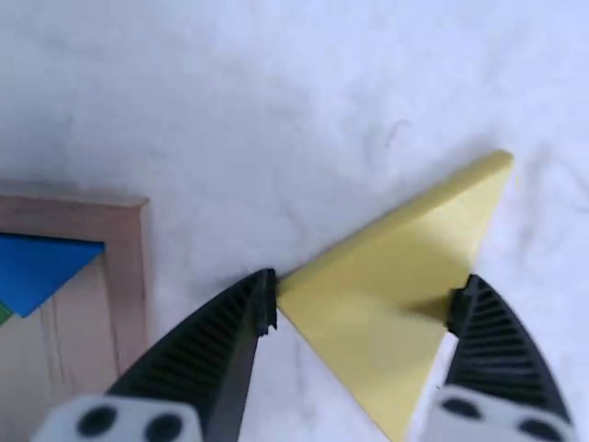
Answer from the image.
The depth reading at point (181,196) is 10.8cm.
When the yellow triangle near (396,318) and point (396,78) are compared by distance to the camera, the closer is point (396,78).
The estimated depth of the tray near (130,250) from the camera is 10.6cm.
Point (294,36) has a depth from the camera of 9.2cm.
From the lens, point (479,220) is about 10.4cm away.
